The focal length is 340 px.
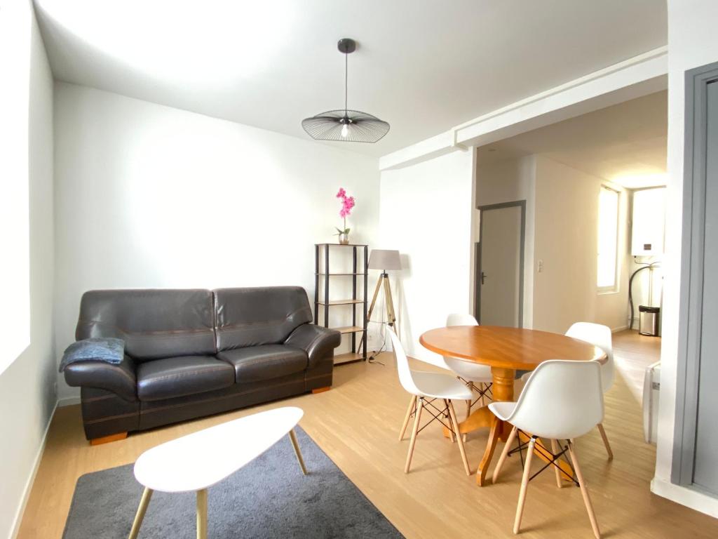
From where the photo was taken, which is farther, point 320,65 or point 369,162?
point 369,162

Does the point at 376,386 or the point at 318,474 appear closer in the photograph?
the point at 318,474

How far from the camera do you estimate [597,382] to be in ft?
5.12

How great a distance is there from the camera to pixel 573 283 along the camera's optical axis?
5.13 m

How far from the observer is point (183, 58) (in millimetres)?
2504

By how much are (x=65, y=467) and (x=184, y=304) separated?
1420 millimetres

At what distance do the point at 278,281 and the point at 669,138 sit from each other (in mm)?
3481

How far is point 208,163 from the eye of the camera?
11.6 feet

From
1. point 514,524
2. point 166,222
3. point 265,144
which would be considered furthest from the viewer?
point 265,144

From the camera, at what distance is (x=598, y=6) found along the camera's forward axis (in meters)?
1.95

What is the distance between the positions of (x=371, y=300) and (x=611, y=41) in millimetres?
3480

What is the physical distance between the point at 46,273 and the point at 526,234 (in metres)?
4.94

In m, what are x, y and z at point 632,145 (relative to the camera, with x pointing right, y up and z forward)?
(3.31, 1.50, 4.17)

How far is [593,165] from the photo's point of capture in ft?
16.5

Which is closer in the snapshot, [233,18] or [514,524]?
[514,524]

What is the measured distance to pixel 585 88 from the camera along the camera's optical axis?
2.64m

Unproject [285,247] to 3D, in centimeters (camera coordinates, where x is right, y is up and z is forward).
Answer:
(-87, 26, 407)

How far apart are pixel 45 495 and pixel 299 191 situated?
330cm

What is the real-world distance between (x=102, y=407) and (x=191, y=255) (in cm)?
155

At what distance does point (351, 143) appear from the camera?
421 cm

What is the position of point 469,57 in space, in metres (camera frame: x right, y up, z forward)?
(0.79, 1.51, 2.46)

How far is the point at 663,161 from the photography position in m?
4.82

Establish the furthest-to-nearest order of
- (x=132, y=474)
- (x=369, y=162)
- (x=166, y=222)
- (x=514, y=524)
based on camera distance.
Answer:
1. (x=369, y=162)
2. (x=166, y=222)
3. (x=132, y=474)
4. (x=514, y=524)
